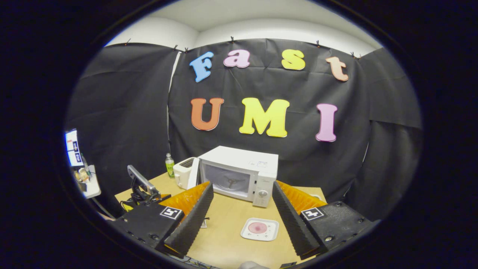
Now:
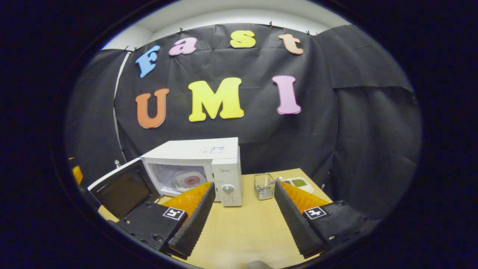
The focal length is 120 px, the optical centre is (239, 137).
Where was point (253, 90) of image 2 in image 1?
[298, 115]
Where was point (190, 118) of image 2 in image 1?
[240, 130]
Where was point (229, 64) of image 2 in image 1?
[280, 85]
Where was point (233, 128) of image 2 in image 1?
[275, 145]
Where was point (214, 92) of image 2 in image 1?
[264, 110]
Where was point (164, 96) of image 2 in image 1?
[219, 105]
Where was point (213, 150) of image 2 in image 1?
[259, 164]
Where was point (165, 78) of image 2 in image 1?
[221, 88]
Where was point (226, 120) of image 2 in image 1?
[271, 137]
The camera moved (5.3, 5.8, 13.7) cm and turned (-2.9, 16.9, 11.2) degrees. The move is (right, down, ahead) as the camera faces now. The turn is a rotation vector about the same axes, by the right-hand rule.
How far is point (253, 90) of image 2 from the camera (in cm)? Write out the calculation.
Same point in image 1: (298, 115)
Lens distortion: too large to triangulate
Depth by eye: about 72.6 cm
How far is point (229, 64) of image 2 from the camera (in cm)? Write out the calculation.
Same point in image 1: (280, 85)
Lens distortion: too large to triangulate
Depth by eye: about 68.4 cm
